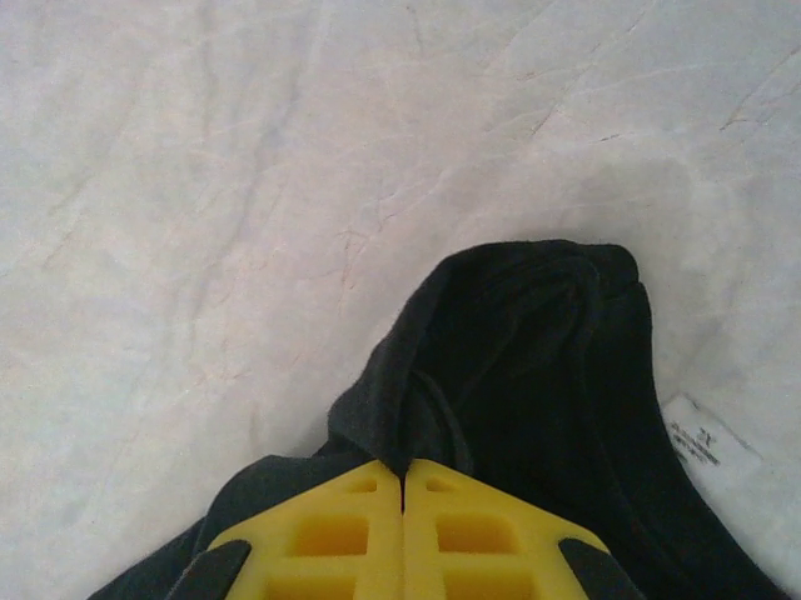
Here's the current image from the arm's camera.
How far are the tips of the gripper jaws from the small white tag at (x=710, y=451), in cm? 11.4
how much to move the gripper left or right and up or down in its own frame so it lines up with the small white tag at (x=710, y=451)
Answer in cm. right: 9.6, down: 3.6
